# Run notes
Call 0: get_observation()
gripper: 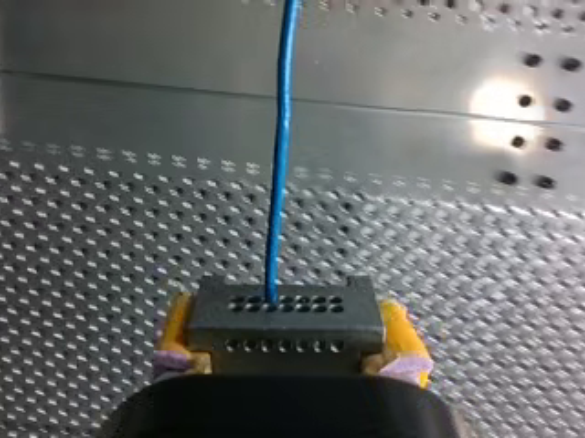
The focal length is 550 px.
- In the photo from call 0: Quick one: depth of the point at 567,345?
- 49 cm
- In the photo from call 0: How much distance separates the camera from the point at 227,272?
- 47 cm
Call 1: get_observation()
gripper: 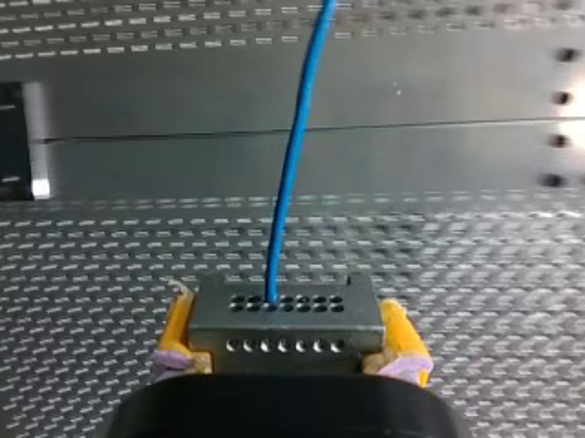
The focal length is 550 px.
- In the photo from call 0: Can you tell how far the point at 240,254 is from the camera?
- 46 cm
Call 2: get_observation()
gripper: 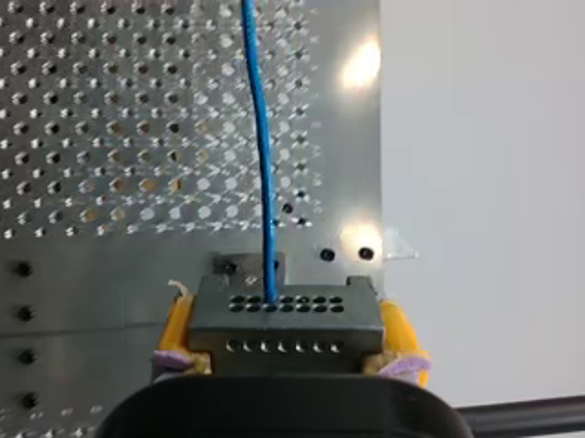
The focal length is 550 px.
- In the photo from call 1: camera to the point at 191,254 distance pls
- 47 cm
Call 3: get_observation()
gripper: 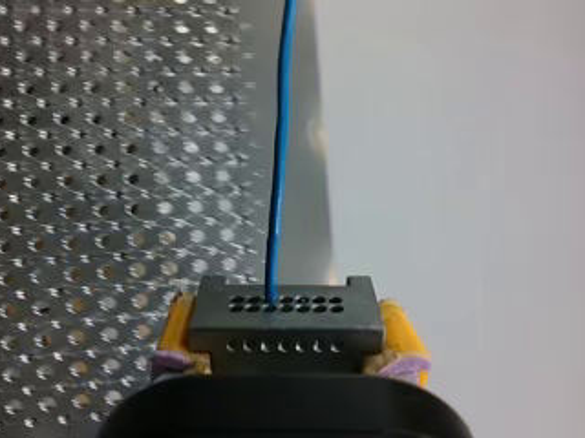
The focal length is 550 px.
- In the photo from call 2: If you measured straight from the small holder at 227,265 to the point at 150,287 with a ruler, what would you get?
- 6 cm
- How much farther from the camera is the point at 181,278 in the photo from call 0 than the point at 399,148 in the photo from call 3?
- 7 cm
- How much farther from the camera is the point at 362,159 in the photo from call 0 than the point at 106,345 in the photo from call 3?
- 9 cm
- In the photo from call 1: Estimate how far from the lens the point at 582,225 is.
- 42 cm
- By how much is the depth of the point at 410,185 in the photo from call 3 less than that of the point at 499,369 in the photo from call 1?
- 6 cm
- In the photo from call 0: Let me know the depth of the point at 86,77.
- 43 cm
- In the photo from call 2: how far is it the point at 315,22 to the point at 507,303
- 26 cm
